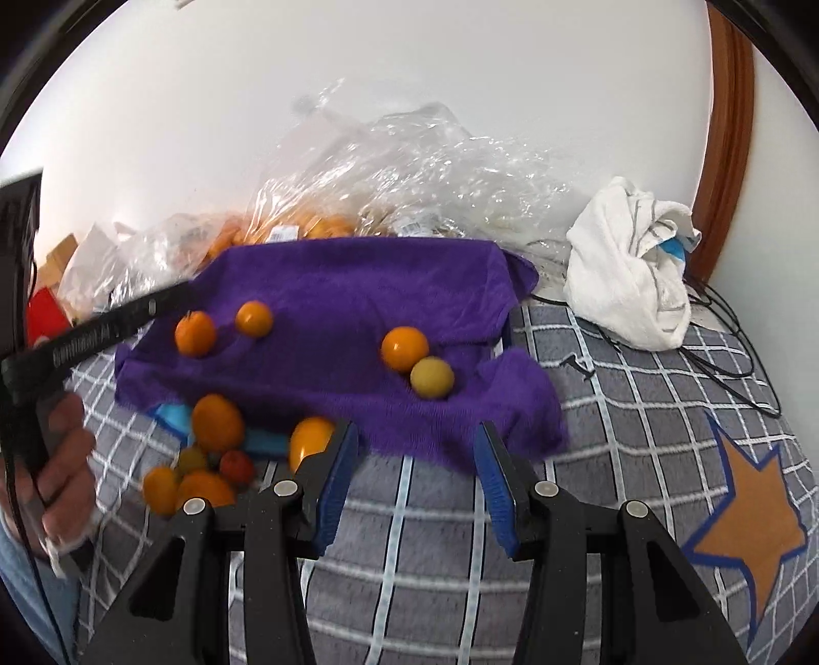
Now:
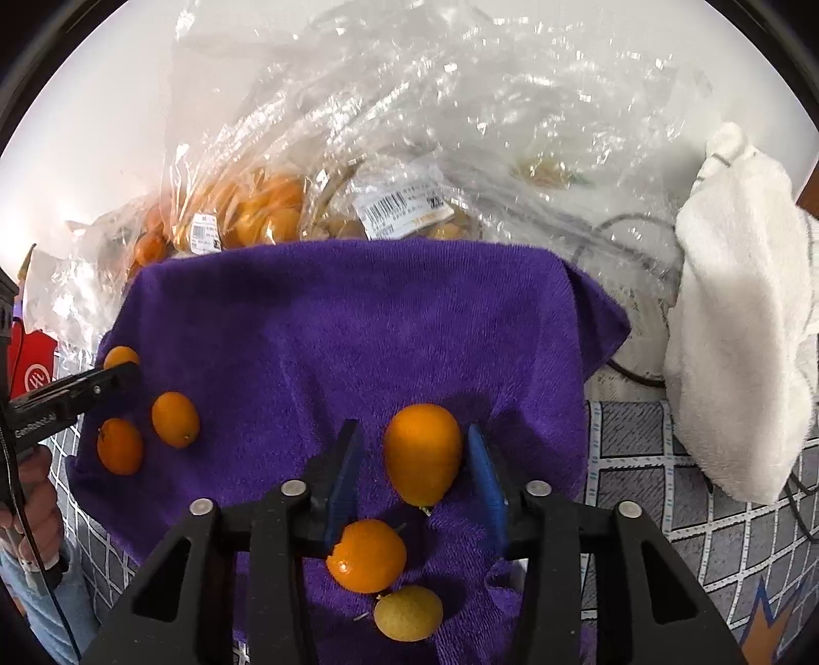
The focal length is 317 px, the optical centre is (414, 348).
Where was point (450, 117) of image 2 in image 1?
[444, 190]
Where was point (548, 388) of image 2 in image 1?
[493, 282]
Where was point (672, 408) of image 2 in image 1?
[570, 306]
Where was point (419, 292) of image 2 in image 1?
[428, 262]
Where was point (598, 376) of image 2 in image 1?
[525, 301]
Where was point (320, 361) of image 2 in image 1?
[371, 291]
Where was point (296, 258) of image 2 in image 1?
[359, 244]
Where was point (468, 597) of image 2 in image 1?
[468, 379]
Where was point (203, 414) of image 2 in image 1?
[283, 317]
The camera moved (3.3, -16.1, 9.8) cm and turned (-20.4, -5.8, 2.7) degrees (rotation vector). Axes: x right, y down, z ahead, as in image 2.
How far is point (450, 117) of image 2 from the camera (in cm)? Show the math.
Match in image 1: (444, 190)
Lens distortion: too large to triangulate
Estimated depth ≈ 15.9 cm
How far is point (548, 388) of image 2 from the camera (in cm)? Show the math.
Match in image 1: (493, 282)
Lens distortion: too large to triangulate
Estimated depth ≈ 11.7 cm
